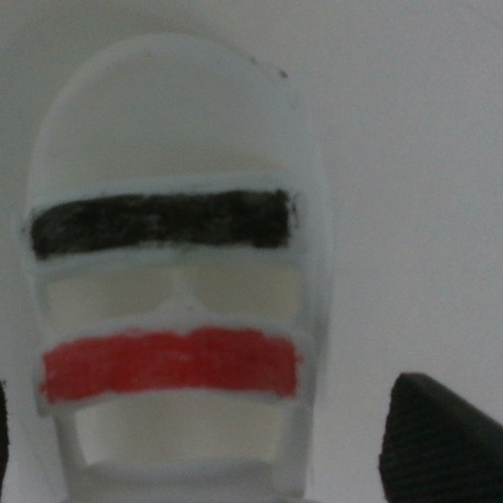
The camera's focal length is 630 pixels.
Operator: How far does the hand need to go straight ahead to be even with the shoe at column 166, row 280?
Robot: 0.8 centimetres
